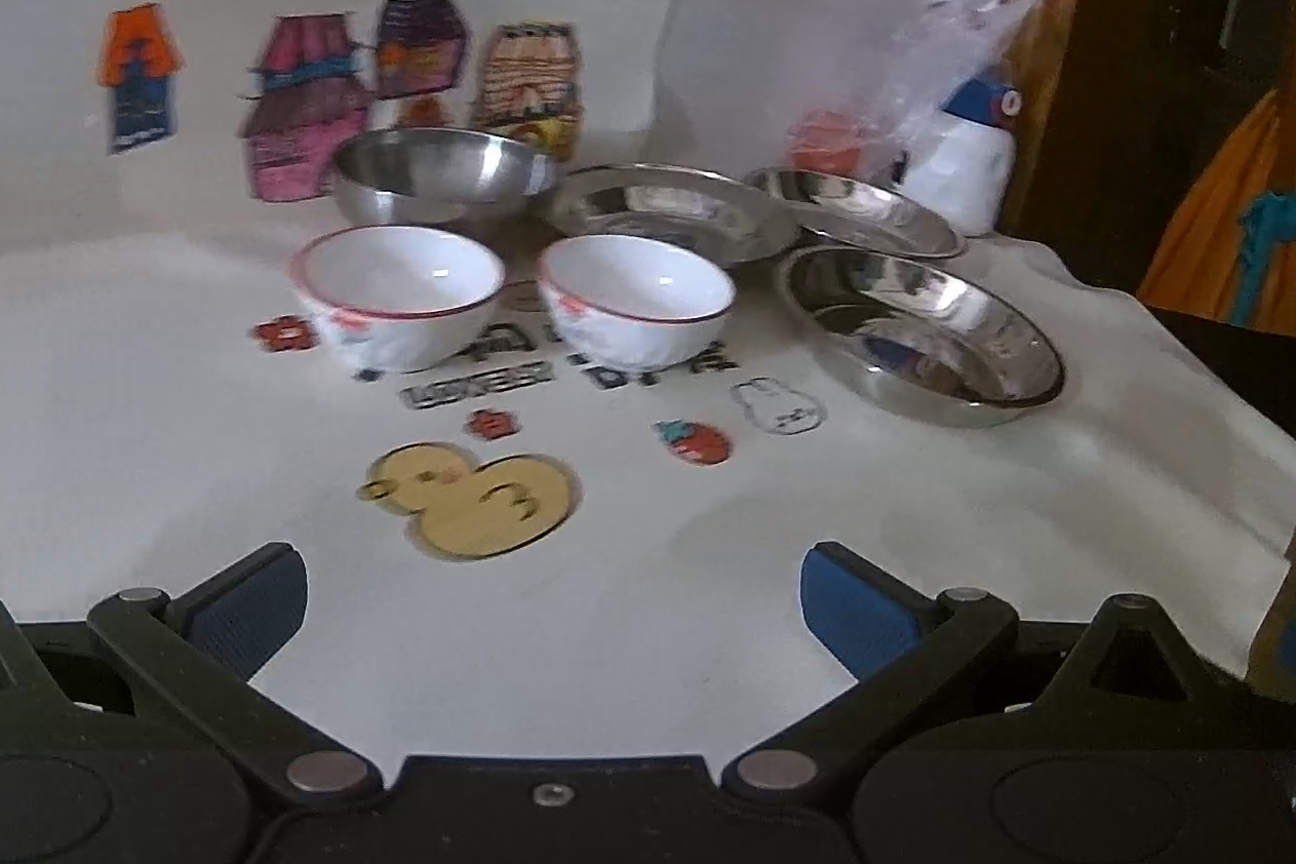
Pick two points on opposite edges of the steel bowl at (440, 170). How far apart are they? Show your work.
True size ~ 11.9 cm
Edge pixels: (331, 172), (550, 184)
Size in pixels = sqrt((550 - 331)**2 + (184 - 172)**2) = 219 px
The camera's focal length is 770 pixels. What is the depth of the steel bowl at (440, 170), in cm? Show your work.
Depth = focal length * true size / size in pixels = 770 * 11.9 / 219 = 41.8 cm
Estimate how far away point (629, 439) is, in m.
0.303
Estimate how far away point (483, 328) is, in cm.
33.0
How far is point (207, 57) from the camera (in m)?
0.374
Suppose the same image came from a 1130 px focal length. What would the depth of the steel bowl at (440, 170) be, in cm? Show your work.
Depth = focal length * true size / size in pixels = 1130 * 11.9 / 219 = 61.4 cm
